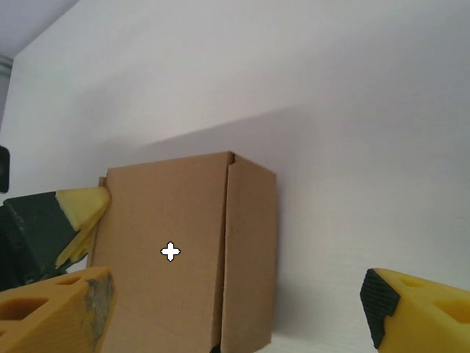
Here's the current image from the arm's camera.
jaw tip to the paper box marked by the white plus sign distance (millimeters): 83
